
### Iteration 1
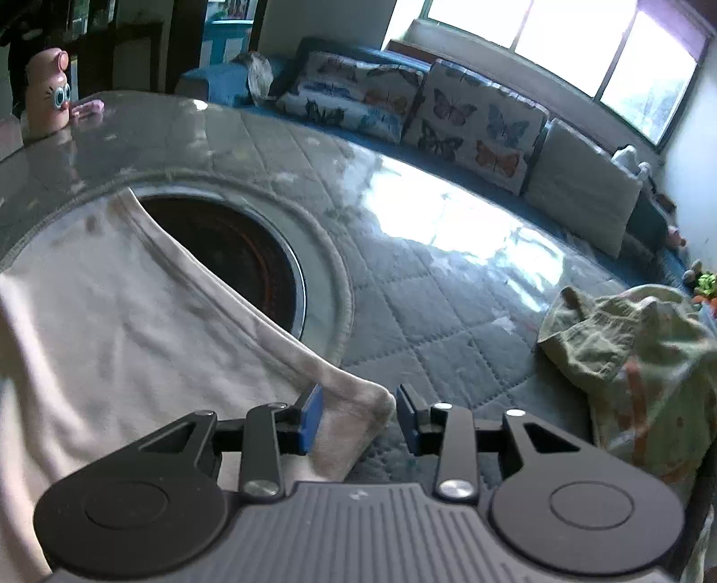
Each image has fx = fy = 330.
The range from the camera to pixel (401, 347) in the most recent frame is 21.9 centimetres.
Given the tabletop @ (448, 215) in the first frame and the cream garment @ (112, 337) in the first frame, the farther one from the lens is the tabletop.

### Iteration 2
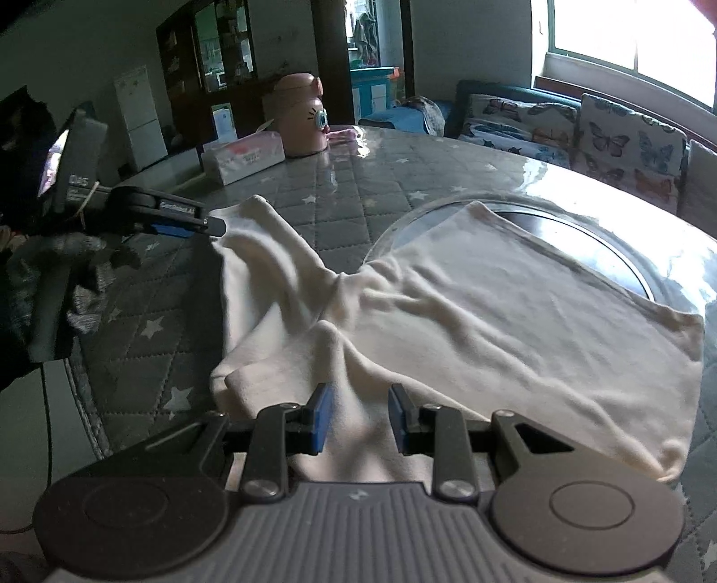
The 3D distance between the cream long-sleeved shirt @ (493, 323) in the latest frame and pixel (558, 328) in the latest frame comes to 5.4 centimetres.
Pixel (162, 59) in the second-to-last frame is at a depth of 168.5 centimetres.
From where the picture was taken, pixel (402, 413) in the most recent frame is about 10.1 centimetres away.
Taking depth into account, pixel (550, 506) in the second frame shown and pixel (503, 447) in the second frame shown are 2.5 centimetres apart.
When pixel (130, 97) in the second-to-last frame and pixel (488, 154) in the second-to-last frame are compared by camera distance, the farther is pixel (488, 154) in the second-to-last frame.
